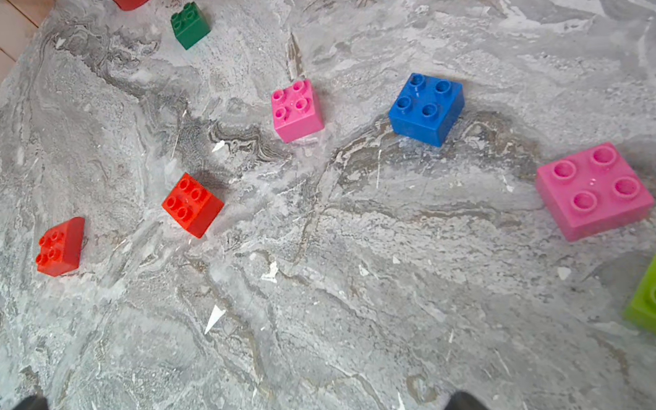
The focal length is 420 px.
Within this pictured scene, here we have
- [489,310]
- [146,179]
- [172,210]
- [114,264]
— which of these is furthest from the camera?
[146,179]

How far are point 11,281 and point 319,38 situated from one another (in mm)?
375

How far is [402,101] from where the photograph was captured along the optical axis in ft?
0.885

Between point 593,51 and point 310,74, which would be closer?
point 593,51

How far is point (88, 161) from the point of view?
1.322 ft

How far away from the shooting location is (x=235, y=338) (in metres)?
0.271

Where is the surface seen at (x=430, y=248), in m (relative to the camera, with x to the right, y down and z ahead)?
(0.055, 0.022, 0.253)

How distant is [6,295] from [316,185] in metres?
0.334

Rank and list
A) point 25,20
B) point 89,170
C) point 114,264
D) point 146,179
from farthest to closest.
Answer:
point 25,20, point 89,170, point 146,179, point 114,264

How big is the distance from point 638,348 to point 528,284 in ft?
0.145

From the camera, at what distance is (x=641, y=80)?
251mm

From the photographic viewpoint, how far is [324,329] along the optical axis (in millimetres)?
255

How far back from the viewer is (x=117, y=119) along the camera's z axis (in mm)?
412

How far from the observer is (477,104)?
0.909 feet

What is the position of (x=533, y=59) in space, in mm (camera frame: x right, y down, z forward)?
(121, -83, 277)

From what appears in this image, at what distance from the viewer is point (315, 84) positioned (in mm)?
332

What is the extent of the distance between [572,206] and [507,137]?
2.43 inches

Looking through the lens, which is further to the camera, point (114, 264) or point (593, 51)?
point (114, 264)

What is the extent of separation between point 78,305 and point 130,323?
0.218ft

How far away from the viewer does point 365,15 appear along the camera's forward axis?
340 mm

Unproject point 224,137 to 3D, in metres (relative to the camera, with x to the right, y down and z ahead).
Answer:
(-0.091, -0.054, 0.344)

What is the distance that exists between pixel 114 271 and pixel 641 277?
34.1cm
